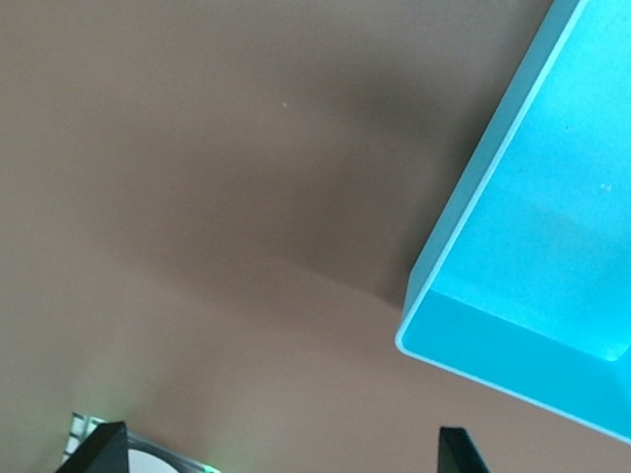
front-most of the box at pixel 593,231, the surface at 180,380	the box at pixel 593,231
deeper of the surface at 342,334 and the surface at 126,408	the surface at 126,408
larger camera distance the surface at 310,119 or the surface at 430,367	the surface at 430,367
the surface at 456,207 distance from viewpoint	39.8 cm
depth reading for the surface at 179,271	53.9 cm
